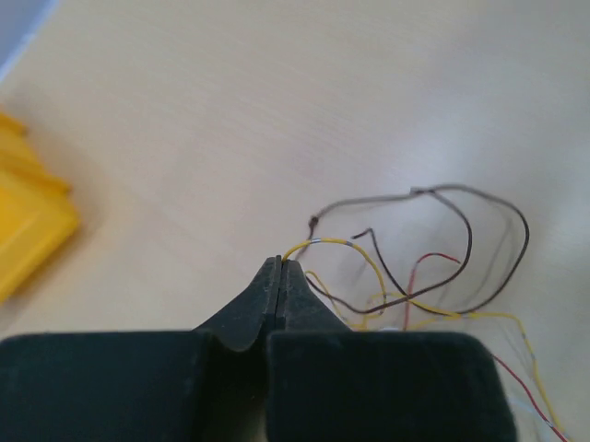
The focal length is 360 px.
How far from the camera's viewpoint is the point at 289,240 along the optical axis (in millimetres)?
264

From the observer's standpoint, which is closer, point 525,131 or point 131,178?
point 525,131

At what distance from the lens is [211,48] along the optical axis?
0.316 meters

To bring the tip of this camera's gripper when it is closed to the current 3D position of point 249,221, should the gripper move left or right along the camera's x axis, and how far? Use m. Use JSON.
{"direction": "left", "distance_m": 0.031}

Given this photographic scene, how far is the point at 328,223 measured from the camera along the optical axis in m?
0.259

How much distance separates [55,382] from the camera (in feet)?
0.102

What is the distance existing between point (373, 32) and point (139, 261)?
0.260 m

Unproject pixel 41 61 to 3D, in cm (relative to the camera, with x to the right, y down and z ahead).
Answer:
(-26.2, -16.9, 36.5)

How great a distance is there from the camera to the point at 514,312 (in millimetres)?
220

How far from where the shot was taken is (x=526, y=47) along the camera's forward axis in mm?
252

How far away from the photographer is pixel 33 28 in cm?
37.8

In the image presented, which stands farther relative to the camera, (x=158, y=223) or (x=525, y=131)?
(x=158, y=223)

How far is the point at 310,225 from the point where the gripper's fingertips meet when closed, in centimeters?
11.5

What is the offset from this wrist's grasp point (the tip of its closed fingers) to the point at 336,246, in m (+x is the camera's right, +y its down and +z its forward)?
(0.033, -0.002, 0.105)

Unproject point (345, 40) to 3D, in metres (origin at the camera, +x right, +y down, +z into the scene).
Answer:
(0.038, -0.148, 0.286)

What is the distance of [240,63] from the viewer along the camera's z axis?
30.5 centimetres

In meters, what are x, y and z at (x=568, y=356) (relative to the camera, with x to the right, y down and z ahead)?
(0.159, 0.077, 0.209)

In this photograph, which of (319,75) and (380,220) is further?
(319,75)

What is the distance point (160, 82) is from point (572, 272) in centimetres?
34.6

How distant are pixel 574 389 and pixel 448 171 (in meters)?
0.149

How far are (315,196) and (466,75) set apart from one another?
13.9 centimetres

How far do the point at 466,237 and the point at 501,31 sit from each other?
0.154 metres

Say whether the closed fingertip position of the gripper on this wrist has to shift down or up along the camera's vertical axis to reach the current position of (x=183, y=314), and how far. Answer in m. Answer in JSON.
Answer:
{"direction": "down", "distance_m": 0.050}

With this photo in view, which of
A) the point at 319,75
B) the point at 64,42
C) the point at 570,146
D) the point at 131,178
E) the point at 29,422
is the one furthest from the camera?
the point at 64,42

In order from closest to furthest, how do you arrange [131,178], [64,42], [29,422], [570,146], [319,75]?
[29,422], [570,146], [319,75], [131,178], [64,42]

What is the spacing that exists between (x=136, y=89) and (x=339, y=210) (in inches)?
8.70

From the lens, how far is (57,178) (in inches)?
12.88
